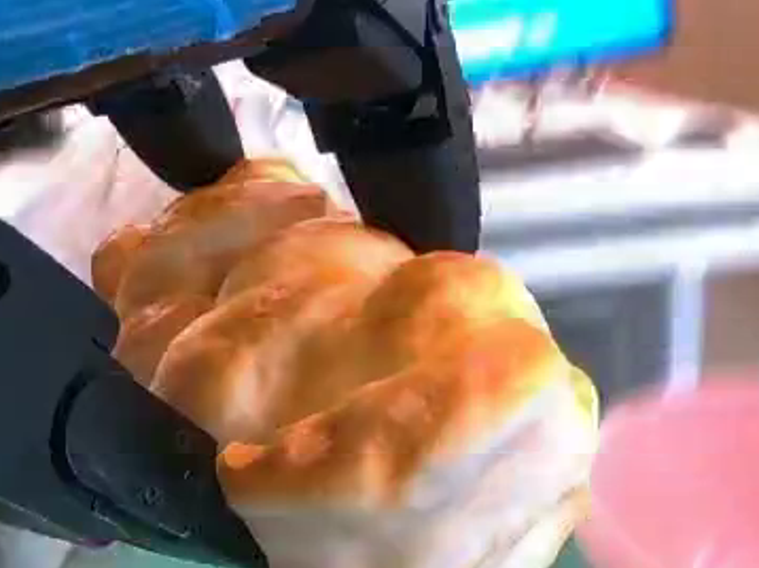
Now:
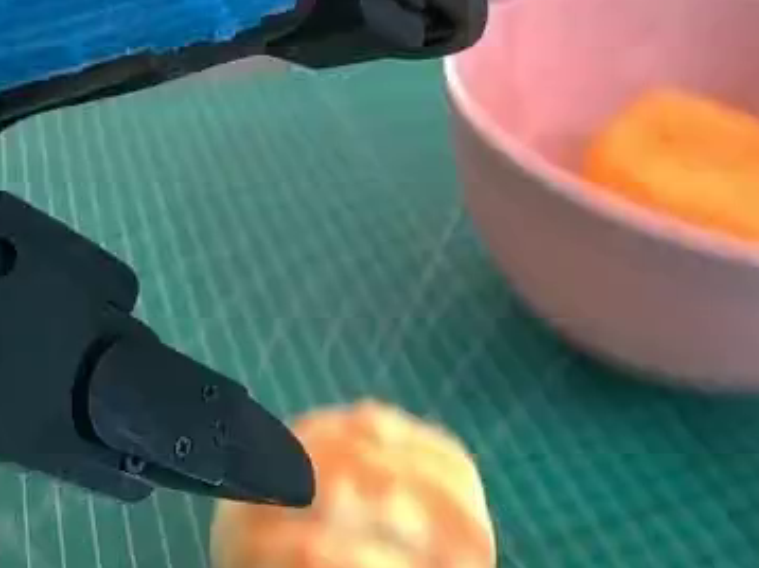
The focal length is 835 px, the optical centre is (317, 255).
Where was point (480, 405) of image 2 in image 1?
out of view
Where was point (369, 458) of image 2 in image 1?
out of view
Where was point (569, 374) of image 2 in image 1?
out of view
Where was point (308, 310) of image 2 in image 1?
out of view
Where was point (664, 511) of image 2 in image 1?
out of view
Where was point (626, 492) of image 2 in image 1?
out of view
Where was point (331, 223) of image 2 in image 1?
out of view
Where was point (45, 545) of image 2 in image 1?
out of view
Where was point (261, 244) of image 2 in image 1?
out of view
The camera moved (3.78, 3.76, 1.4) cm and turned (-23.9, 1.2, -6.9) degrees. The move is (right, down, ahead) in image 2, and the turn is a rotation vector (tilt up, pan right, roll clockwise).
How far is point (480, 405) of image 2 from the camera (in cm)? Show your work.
In image 1: out of view, so can't triangulate
Depth ≈ 29.4 cm
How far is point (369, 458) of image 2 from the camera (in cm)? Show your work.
In image 1: out of view, so can't triangulate
Depth ≈ 21.7 cm
